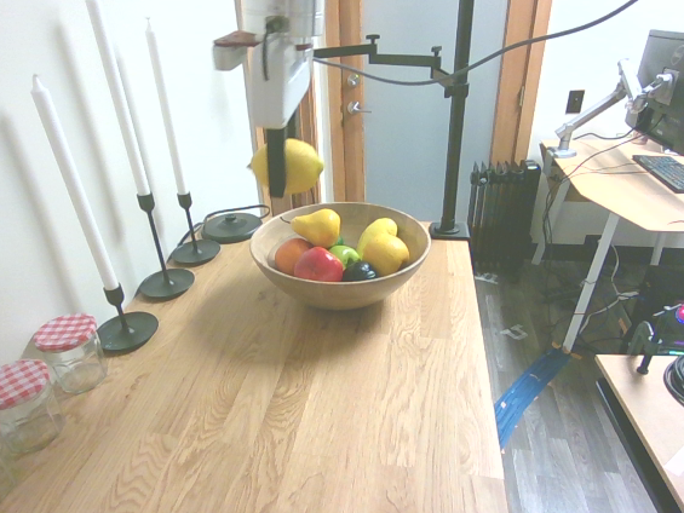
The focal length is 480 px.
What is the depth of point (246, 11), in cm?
49.7
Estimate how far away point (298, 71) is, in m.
0.54
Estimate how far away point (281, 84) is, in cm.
46.0
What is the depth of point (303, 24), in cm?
48.7
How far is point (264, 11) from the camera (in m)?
0.48
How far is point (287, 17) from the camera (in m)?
0.48
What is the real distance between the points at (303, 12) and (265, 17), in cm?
3.8
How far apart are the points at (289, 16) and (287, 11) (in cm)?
0.5
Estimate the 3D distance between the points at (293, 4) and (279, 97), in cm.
9.7
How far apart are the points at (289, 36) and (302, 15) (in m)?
0.03
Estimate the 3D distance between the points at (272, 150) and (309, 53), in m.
0.15
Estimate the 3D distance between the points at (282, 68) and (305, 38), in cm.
8.2
